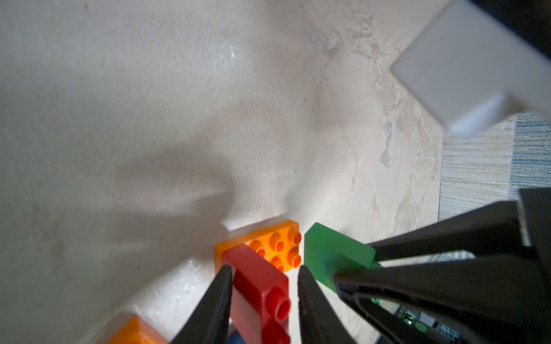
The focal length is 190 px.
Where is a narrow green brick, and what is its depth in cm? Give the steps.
Pixel: (333, 253)
Edges: (326, 286), (349, 237)
Span in the image = √((349 − 326)² + (286 − 237)²) = 54 px
Actual span ≈ 3.5 cm
Depth = focal length × actual span / span in the image = 190 × 3.5 / 54 = 12.3 cm
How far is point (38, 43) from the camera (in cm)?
6.5
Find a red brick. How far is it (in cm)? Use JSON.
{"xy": [259, 286], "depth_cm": 8.1}
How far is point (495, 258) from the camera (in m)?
0.064
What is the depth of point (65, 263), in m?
0.073
